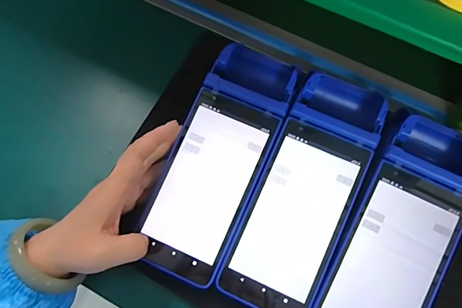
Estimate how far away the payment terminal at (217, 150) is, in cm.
33.2
